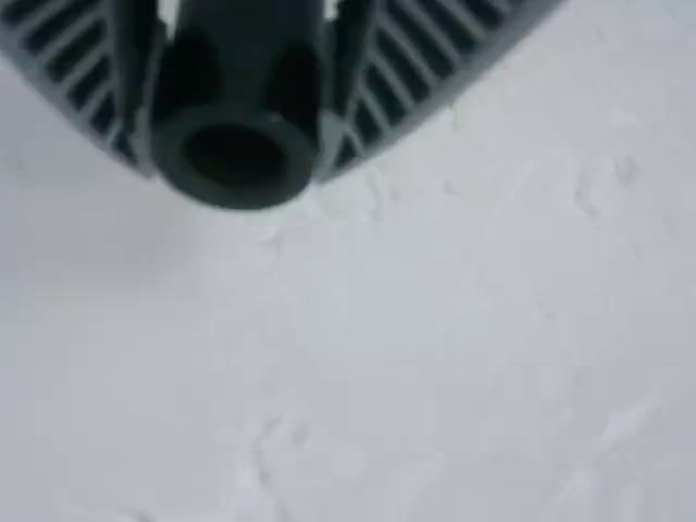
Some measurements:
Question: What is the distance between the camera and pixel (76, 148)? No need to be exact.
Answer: Somewhere near 0.14 meters.

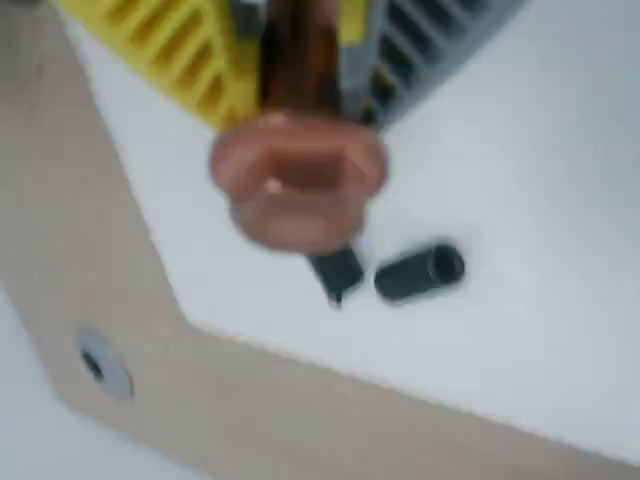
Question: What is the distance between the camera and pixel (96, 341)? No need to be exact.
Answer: Somewhere near 0.22 meters.

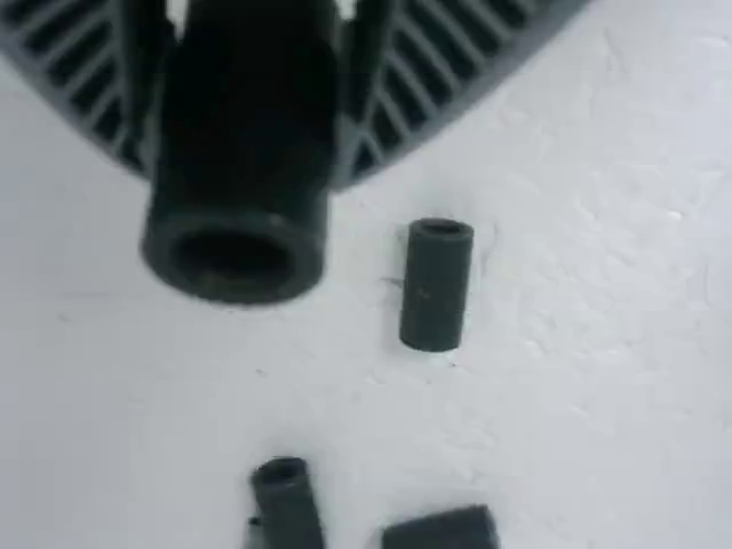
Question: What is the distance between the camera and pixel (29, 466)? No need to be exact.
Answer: Somewhere near 0.24 meters.

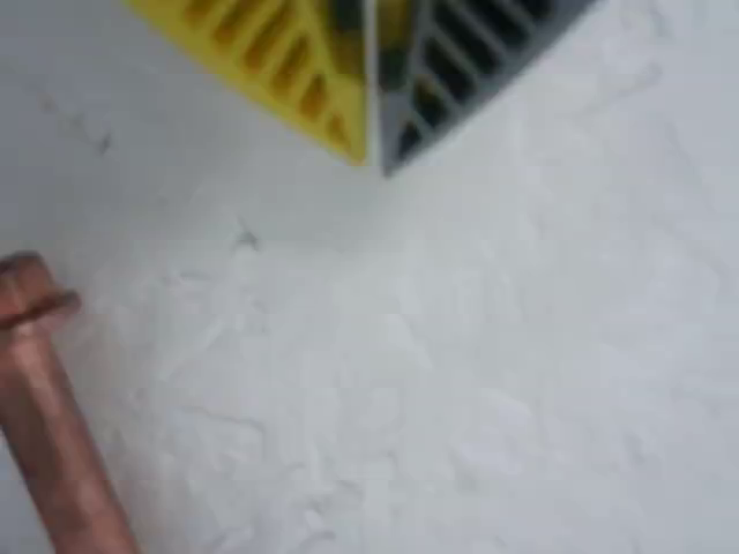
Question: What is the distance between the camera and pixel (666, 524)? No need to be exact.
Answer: Somewhere near 0.13 meters.

